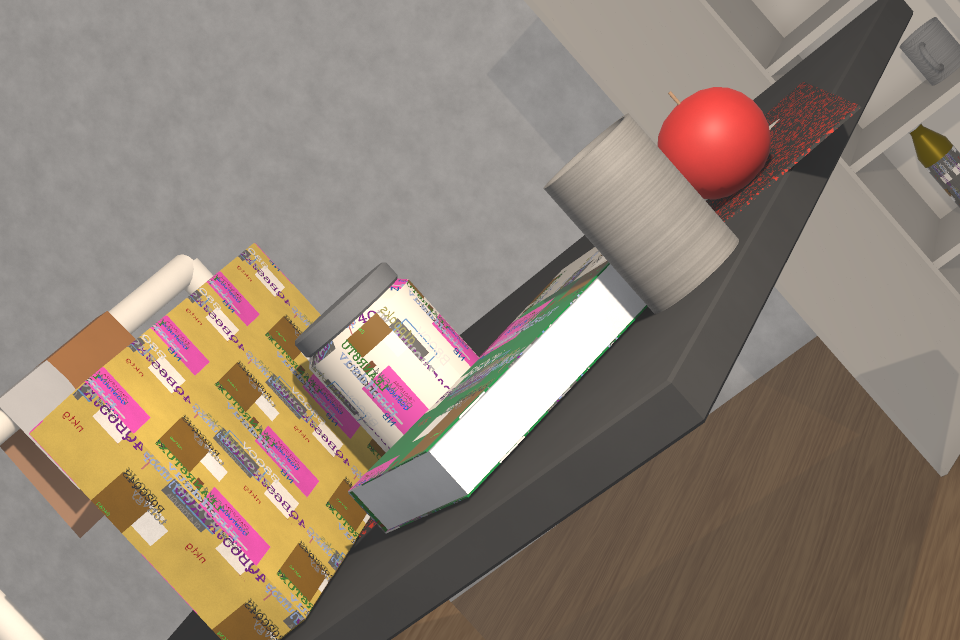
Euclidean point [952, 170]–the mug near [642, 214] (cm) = 225
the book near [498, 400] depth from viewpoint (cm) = 105
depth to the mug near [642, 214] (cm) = 104
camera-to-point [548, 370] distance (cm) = 107
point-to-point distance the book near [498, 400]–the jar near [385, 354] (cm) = 16
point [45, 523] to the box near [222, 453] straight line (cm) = 424
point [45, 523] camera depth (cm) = 521
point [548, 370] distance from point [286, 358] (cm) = 28
